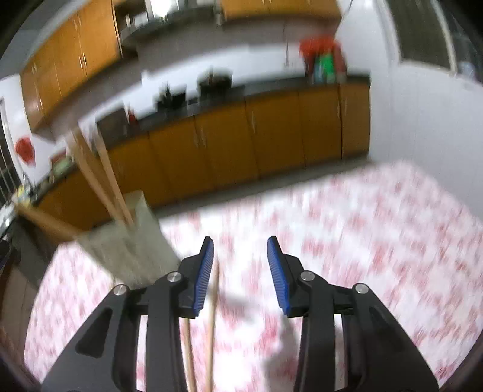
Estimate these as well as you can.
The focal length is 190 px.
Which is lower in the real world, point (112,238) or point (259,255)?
point (259,255)
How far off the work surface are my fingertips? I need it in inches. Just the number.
5.7
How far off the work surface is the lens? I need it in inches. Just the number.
9.7
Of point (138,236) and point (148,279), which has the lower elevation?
point (148,279)
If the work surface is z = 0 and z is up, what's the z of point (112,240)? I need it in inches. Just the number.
5.1
